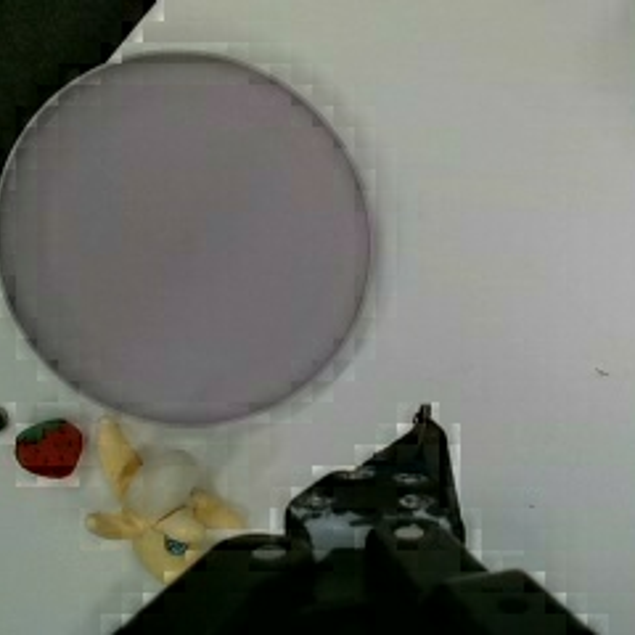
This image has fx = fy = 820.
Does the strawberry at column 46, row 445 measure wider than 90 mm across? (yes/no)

no

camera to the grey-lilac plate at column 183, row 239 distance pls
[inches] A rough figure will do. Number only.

19

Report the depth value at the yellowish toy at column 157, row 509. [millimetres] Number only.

481

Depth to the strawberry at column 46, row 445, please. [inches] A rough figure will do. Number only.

19

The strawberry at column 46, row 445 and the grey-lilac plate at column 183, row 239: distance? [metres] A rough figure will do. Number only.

0.15

